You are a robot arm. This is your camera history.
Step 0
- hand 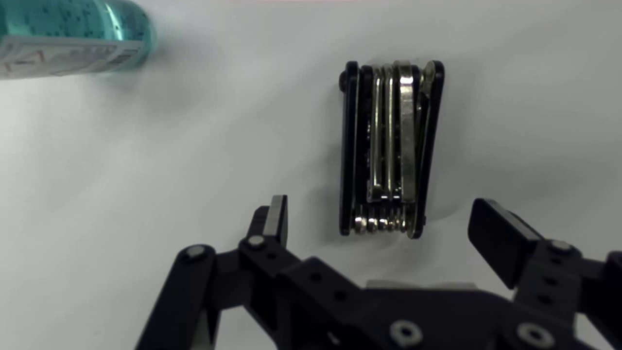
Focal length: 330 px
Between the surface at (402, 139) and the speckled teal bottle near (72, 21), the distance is 5.3 in.
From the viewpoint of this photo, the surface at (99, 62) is 5.7 in away.
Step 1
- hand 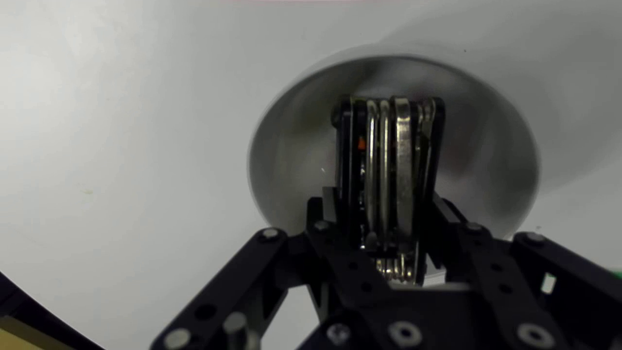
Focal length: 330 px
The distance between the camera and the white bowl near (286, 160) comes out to 9.6 in.
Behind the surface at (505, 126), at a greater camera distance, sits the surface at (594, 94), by 1.4 in.
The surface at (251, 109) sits 10.3 in from the camera.
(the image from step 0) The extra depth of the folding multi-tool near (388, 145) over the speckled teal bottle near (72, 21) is 1.3 in.
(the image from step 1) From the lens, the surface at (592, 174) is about 9.6 in away.
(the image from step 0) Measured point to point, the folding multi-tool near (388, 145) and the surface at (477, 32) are 2.9 in apart.
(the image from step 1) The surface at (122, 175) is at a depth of 12.9 in.
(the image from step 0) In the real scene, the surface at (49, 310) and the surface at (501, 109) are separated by 12.4 in, point to point.
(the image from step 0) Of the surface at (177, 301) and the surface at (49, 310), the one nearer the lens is the surface at (177, 301).
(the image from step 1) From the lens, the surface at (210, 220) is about 13.5 in away.
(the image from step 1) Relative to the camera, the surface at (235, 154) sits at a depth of 11.4 in.
